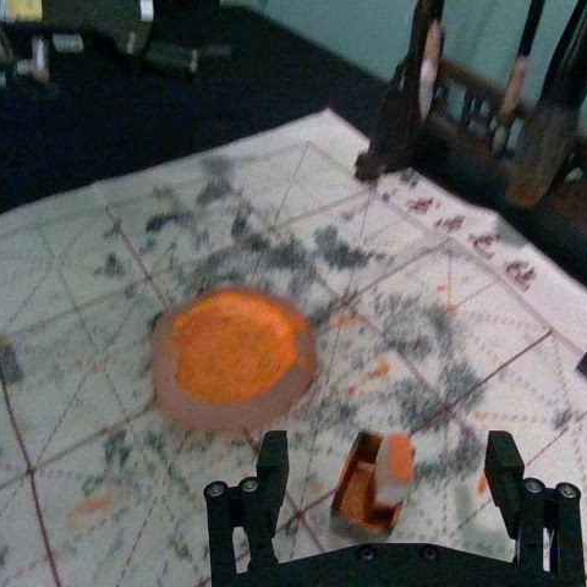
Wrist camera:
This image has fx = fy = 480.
Q: I need the width of the round dish at (175, 394). Measure in millimetres.
A: Measured across, the round dish at (175, 394) comes to 93 mm.
Q: Depth estimate for the round dish at (175, 394), please. Measure in millimetres.
A: As far as I can tell, the round dish at (175, 394) is 258 mm from the camera.
